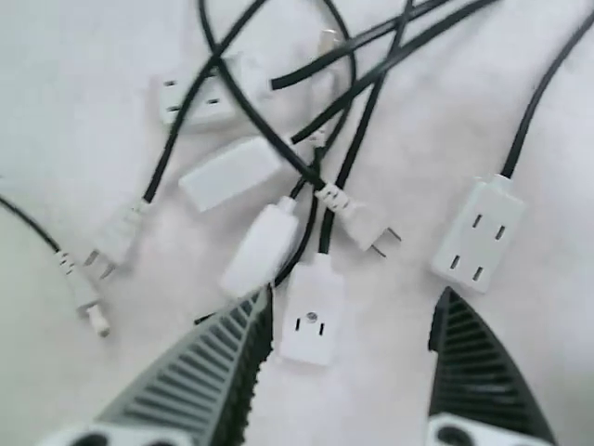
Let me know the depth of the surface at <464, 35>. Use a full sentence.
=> The camera is separated from the surface at <464, 35> by 191mm.
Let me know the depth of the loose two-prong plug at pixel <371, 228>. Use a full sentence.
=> The camera is separated from the loose two-prong plug at pixel <371, 228> by 195mm.
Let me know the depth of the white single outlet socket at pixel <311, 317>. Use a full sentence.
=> The camera is separated from the white single outlet socket at pixel <311, 317> by 199mm.
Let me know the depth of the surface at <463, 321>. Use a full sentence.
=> The camera is separated from the surface at <463, 321> by 105mm.
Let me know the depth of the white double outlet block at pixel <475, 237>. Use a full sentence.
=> The camera is separated from the white double outlet block at pixel <475, 237> by 196mm.
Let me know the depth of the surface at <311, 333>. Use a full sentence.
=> The camera is separated from the surface at <311, 333> by 199mm.
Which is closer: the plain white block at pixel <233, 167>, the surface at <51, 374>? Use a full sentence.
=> Out of the plain white block at pixel <233, 167> and the surface at <51, 374>, closest to the camera is the plain white block at pixel <233, 167>.
